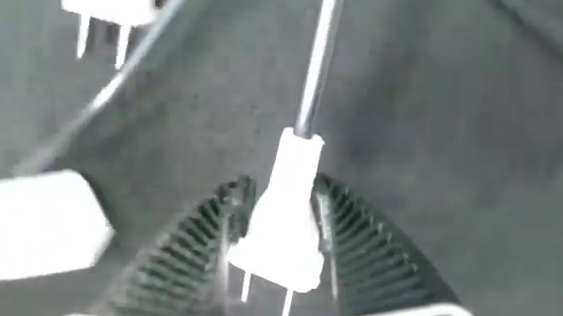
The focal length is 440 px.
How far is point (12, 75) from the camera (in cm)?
14.8
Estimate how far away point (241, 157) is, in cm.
15.7
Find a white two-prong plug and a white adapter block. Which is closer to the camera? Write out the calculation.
White two-prong plug: at (280, 249), depth ≈ 11.6 cm
White adapter block: at (52, 228), depth ≈ 16.0 cm
Compare the depths: 11.6 < 16.0
Closer: white two-prong plug
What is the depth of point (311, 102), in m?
0.109
